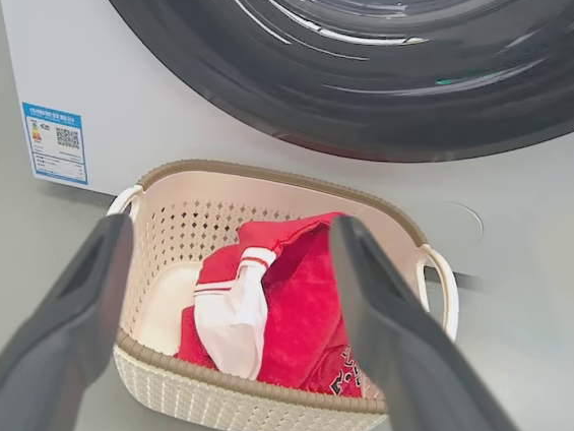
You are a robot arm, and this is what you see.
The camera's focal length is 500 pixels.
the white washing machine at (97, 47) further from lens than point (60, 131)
No.
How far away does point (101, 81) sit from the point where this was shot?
The depth is 17.5 inches.
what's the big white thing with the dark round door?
it looks like a front-loading washing machine.
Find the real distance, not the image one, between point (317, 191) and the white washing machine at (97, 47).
That's roughly 9.4 inches.
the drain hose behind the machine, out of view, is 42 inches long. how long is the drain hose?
the drain hose is 42 inches long.
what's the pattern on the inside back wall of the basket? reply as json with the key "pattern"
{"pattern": "rows of small holes"}
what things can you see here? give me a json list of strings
["washing machine", "laundry basket", "red and white clothing", "blue and white label", "gripper fingers"]
